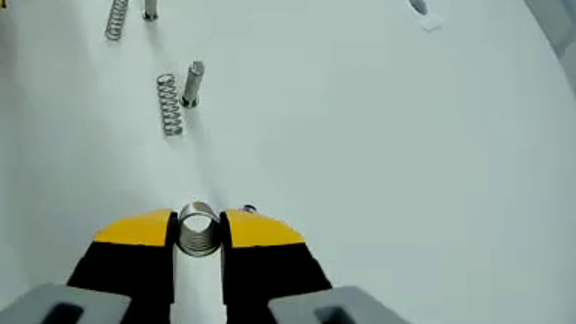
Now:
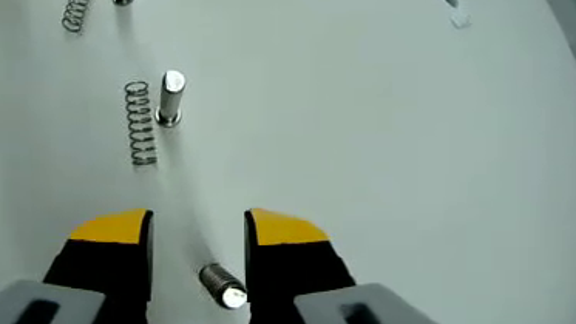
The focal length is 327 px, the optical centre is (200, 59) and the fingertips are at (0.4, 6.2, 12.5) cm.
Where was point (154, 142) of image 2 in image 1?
[182, 125]
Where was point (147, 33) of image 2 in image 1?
[173, 43]
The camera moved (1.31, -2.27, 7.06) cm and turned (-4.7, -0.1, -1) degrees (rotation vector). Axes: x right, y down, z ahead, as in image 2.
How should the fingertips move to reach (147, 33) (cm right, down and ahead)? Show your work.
In image 1: (173, 43)
Lens distortion: small
Without the rotation = (173, 43) rotated by (4.7, 0.1, 1) degrees = (174, 15)
Parallax in x = 174 − 147 = 27 px
Pixels from centre = 174 − 200 = -26 px
Depth = (focal length × move right − pixels from centre × move ahead) ÷ parallax = (327 × 1.31 − (-26) × 7.06) ÷ 27 = (428.37 − (-183.56)) ÷ 27 = 611.93 ÷ 27 = 22.7 cm
Right of the camera = (x − centre x) × depth ÷ focal length = (147 − 200) × 22.7 ÷ 327 = -3.7 cm
Down from the camera = (y − centre y) × depth ÷ focal length = (33 − 59) × 22.7 ÷ 327 = -1.8 cm
From the fingertips = (right, down, depth) − fingertips = (-3.7, -1.8, 22.7) − (0.4, 6.2, 12.5) = (-4.1, -8.0, 10.2) cm
Between the fingers? no
